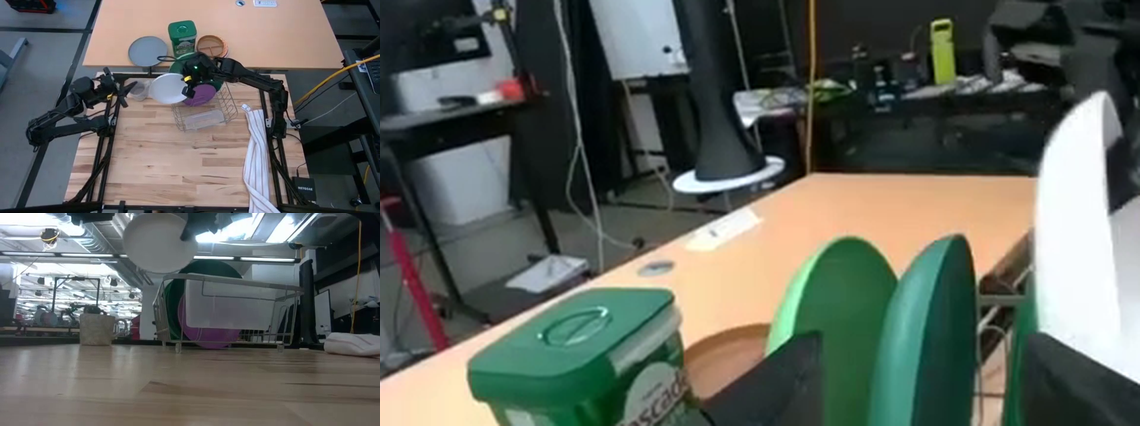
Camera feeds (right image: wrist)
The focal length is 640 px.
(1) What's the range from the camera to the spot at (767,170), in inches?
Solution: 89in
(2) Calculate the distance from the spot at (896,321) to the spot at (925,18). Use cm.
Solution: 301cm
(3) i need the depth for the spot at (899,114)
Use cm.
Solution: 292cm
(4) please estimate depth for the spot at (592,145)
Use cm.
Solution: 418cm
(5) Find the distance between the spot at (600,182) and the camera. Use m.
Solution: 4.28m
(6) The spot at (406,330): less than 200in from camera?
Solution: Yes
